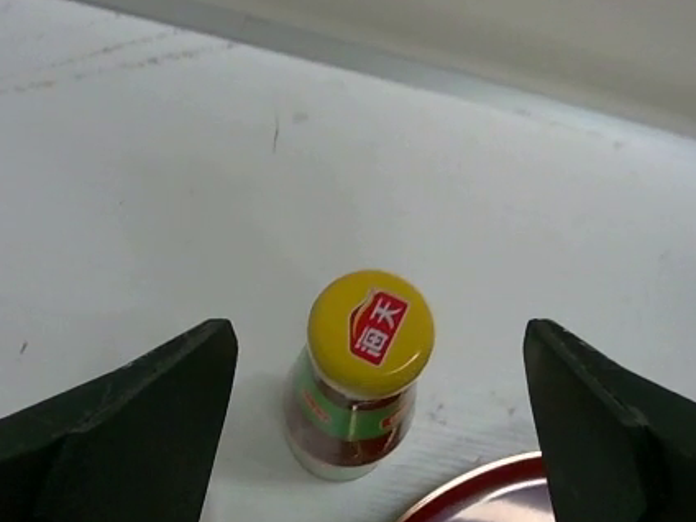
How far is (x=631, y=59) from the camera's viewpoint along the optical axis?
1.332ft

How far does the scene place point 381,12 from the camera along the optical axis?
42.8cm

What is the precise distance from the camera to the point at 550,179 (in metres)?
0.408

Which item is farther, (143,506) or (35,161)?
(35,161)

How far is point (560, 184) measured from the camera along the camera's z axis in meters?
0.407

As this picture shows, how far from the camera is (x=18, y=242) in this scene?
1.206ft

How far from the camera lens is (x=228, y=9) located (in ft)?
1.472

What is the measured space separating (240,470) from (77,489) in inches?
10.20

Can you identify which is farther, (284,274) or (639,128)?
(639,128)

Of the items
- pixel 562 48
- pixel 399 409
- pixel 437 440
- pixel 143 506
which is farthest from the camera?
pixel 562 48

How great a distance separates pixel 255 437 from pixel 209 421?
8.25 inches

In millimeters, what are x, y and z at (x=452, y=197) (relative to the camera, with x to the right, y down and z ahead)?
(66, -40, 397)

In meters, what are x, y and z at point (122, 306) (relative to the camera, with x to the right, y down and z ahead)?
(-0.122, 0.025, 0.357)

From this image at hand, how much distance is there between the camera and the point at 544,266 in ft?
1.259

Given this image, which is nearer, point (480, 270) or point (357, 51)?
point (480, 270)

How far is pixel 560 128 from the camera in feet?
1.394

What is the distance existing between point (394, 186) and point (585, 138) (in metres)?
0.139

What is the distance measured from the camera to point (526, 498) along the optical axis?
1.077ft

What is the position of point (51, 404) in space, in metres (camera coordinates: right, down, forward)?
(-0.044, 0.021, 0.098)

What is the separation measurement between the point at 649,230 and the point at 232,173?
26.6 centimetres

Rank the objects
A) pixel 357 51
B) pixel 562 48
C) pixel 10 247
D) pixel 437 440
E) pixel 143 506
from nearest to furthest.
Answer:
pixel 143 506
pixel 437 440
pixel 10 247
pixel 562 48
pixel 357 51

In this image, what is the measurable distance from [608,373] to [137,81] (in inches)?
15.00

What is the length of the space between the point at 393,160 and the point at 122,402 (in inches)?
12.85
